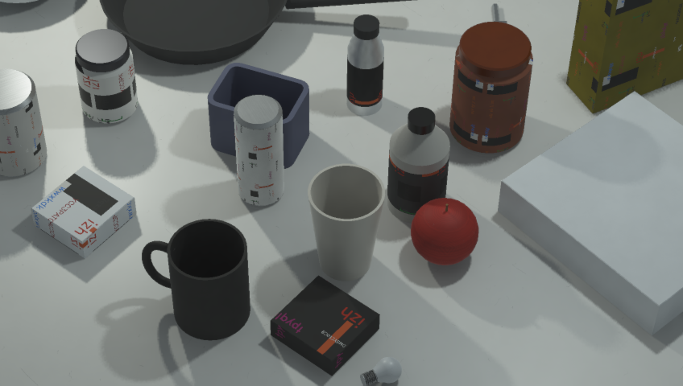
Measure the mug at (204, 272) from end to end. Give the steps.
Real size ≈ 12.8 cm
Edges: (182, 227), (234, 333)
Size in the image = √((234 - 182)² + (333 - 227)²) = 118 px
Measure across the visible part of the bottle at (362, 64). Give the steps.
Real size ≈ 4.2 cm
Edges: (347, 64), (382, 65)
Size in the image = √((382 - 347)² + (65 - 64)²) = 35 px
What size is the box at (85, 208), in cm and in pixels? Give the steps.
Real size ≈ 9.0 cm
Edges: (53, 237), (113, 185)
Size in the image = √((113 - 53)² + (237 - 185)²) = 79 px
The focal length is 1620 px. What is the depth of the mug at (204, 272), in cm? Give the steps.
Distance = focal length · real size / size in the image = 1620 · 12.8 / 118 = 175.7 cm
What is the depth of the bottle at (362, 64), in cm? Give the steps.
Distance = focal length · real size / size in the image = 1620 · 4.2 / 35 = 194.4 cm
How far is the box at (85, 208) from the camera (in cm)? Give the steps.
Distance = focal length · real size / size in the image = 1620 · 9.0 / 79 = 184.6 cm
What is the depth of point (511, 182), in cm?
181.1
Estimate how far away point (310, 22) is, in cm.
206.3
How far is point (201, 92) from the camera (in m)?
1.977
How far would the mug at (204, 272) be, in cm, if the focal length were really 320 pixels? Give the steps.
Distance = focal length · real size / size in the image = 320 · 12.8 / 118 = 34.7 cm
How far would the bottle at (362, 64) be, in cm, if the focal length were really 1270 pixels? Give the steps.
Distance = focal length · real size / size in the image = 1270 · 4.2 / 35 = 152.4 cm
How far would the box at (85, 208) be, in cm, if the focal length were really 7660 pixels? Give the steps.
Distance = focal length · real size / size in the image = 7660 · 9.0 / 79 = 872.7 cm
